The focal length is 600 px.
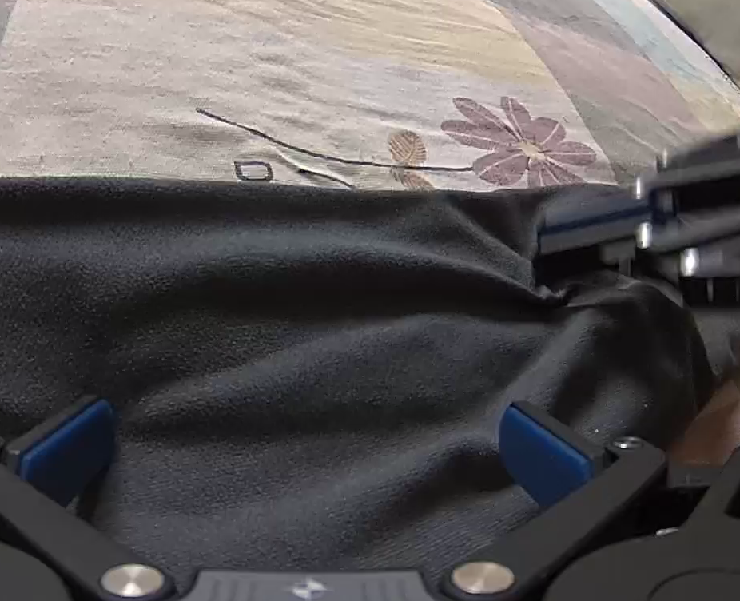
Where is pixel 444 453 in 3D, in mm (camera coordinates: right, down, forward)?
(23, 46, 175)

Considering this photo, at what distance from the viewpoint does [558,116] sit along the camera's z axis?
14.24 inches

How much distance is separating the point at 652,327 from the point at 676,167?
7.0 cm

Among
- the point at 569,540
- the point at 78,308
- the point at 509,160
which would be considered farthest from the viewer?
the point at 509,160

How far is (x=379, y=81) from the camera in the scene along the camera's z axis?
11.73 inches

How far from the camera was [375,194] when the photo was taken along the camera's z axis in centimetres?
22.8

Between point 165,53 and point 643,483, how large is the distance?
0.24m

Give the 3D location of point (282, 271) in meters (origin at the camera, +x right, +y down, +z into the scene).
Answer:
(-0.028, -0.009, 0.190)

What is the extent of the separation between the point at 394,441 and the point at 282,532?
47 millimetres

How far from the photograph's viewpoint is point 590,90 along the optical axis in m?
0.42

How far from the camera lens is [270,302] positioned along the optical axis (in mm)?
182

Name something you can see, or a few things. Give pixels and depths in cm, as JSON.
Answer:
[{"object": "dark grey garment", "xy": [233, 302], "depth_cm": 17.6}]

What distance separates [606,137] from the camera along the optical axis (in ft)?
1.23

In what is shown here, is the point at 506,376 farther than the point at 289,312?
Yes

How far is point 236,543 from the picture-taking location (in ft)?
0.44

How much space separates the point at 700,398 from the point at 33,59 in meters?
0.33

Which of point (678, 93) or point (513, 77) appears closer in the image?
point (513, 77)

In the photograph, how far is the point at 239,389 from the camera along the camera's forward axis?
0.16 metres
